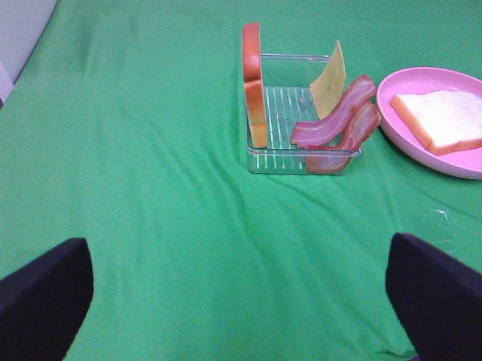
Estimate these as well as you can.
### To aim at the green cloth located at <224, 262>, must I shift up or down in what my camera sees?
Down, in the camera frame.

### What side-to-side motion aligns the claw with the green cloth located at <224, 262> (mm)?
It's 12 millimetres to the left.

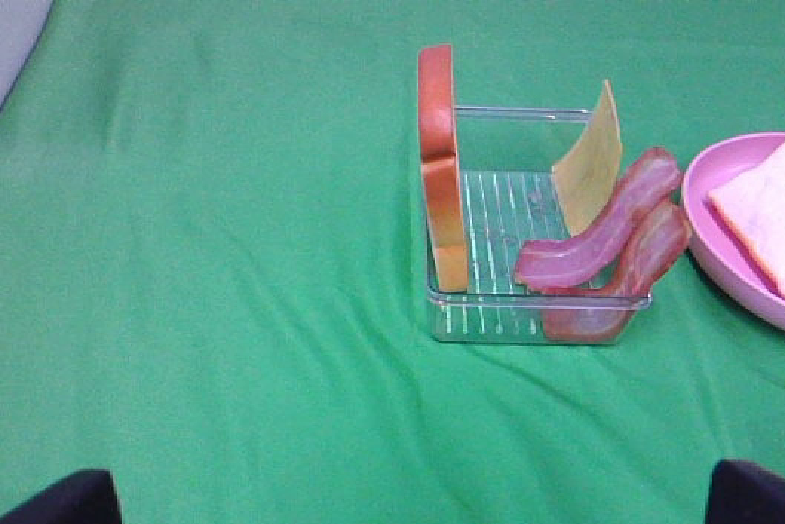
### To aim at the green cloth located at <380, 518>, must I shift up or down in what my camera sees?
Down, in the camera frame.

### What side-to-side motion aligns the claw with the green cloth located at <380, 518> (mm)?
It's 14 millimetres to the left.

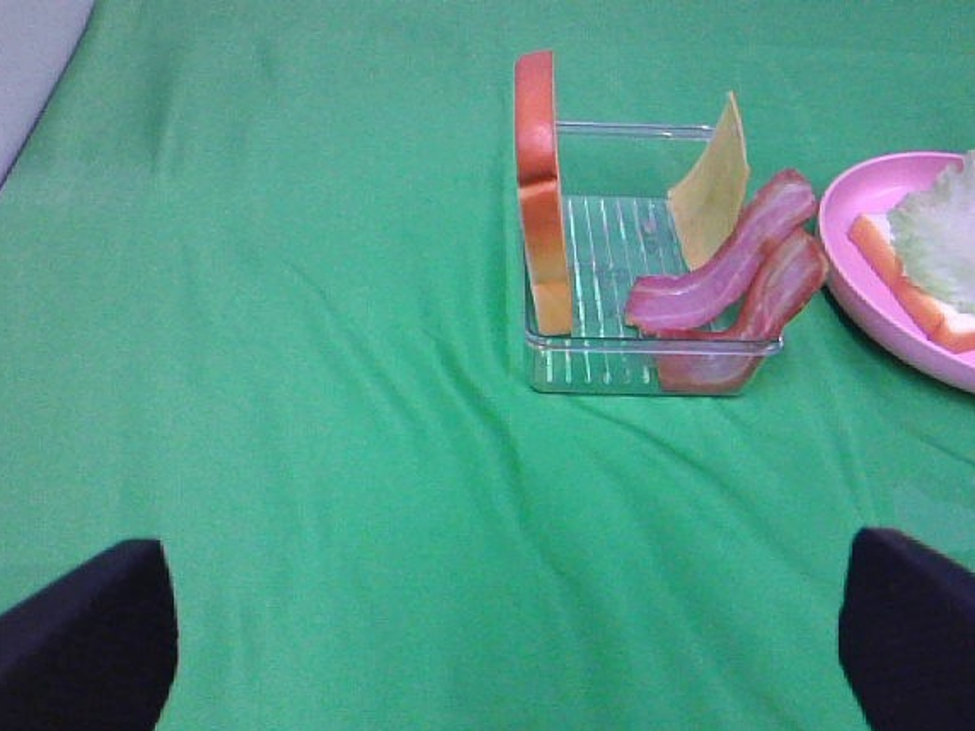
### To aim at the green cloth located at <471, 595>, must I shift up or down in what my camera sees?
Down, in the camera frame.

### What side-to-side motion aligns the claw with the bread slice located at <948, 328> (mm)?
It's 255 millimetres to the right.

